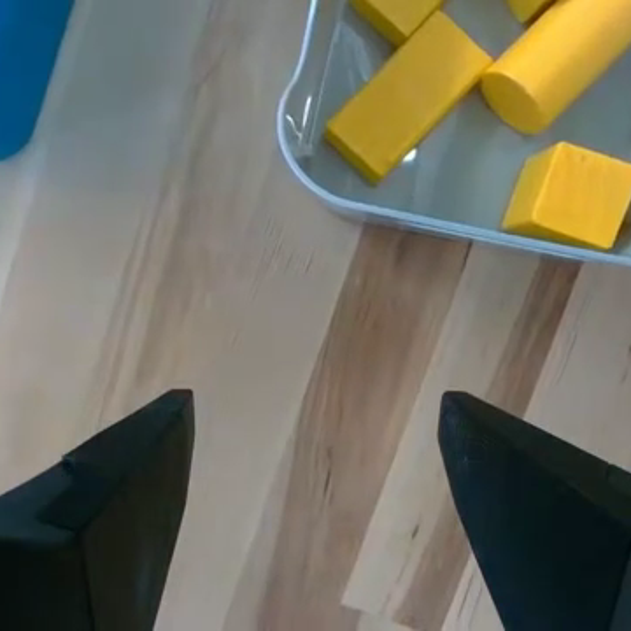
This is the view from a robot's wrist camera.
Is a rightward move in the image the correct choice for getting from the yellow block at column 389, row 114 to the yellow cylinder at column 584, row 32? yes
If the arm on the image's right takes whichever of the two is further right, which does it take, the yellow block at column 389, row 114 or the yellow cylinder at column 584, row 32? the yellow cylinder
